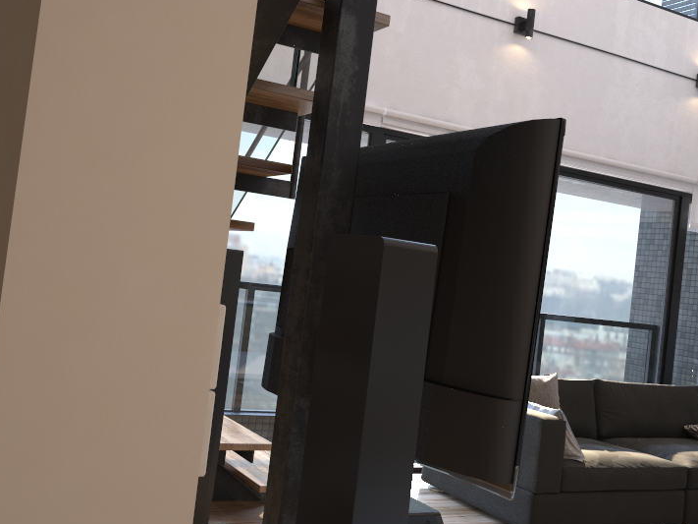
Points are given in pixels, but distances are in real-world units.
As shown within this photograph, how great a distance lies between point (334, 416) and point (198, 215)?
577 mm

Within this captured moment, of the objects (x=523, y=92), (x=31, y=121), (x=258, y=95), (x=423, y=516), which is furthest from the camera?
(x=523, y=92)

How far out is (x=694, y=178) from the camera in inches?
248

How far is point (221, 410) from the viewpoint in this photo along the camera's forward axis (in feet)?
11.7

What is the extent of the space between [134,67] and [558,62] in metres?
5.54

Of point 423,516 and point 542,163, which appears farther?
point 423,516

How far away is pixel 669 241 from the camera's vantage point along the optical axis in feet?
20.9

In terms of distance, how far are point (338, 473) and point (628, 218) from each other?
553cm

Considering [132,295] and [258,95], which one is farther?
[258,95]

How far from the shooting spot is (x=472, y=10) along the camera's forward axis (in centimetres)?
538

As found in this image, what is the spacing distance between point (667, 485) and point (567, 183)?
216 centimetres

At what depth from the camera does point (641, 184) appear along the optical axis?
6174 millimetres

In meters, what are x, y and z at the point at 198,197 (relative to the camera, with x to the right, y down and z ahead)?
(-0.09, -0.04, 0.54)

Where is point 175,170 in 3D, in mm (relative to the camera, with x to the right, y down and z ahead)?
(-106, -56, 530)

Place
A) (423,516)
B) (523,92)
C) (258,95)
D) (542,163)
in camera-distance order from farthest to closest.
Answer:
(523,92) → (258,95) → (423,516) → (542,163)

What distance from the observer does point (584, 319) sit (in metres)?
6.02

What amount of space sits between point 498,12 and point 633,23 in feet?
3.88

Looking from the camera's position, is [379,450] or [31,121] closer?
[31,121]

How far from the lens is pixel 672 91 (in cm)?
621

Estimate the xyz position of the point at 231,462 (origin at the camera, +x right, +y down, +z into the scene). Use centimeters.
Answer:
(-57, 97, 428)

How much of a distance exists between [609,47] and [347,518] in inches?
216

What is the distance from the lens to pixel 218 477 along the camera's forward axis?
4.25 m

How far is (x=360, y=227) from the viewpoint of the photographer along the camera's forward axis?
7.29ft
